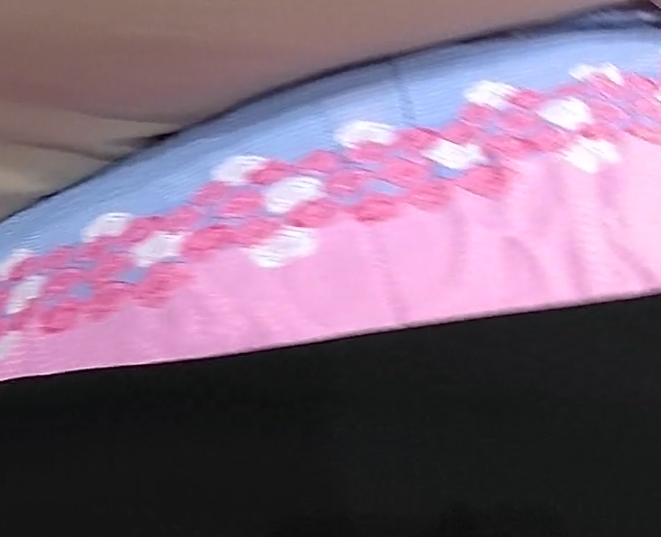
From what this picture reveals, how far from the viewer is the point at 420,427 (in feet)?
0.599

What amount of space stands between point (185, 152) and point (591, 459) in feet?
1.234

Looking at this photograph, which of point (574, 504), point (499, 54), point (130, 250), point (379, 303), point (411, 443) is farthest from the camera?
point (499, 54)

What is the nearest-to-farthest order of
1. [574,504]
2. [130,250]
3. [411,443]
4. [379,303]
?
[574,504] < [411,443] < [379,303] < [130,250]

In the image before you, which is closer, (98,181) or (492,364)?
(492,364)

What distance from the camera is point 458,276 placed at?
0.254 meters

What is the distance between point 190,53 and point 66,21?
93mm

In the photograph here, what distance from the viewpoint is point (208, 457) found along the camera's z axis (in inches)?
7.53

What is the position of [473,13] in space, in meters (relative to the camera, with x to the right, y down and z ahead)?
(0.113, -0.212, 0.410)

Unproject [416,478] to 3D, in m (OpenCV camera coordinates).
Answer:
(0.028, 0.067, 0.168)

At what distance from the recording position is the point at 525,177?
0.307m

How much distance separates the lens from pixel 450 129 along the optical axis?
371 millimetres

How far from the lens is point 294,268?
11.35 inches

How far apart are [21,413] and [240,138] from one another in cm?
27.0

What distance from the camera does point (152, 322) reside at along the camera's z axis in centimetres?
28.4

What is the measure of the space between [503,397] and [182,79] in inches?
13.10

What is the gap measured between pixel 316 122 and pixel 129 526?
32.1 centimetres

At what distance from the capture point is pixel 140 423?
21.0 cm

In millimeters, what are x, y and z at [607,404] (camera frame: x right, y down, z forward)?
(97, 43, 173)

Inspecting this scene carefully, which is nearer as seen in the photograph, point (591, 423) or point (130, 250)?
point (591, 423)

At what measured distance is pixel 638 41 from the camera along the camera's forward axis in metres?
0.431

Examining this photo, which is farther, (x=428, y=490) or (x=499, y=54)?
(x=499, y=54)

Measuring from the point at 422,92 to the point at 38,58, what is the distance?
28.3 cm
